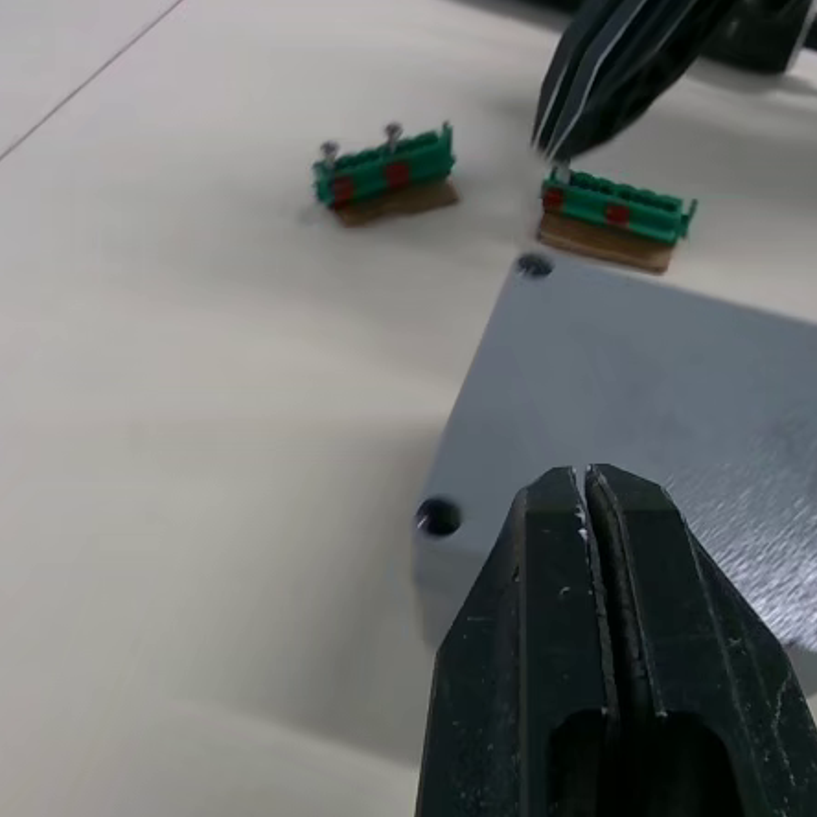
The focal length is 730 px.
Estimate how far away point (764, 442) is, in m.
0.132
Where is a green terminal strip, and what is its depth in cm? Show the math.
Pixel: (591, 199)
Endpoints: (541, 186), (689, 225)
Span in pixels = √((689 - 541)² + (225 - 186)²) = 153 px
Actual span ≈ 5.1 cm
Distance from the camera = focal length · actual span / span in pixels = 730 · 5.1 / 153 = 24.3 cm
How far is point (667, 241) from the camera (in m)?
0.242
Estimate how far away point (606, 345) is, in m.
0.142
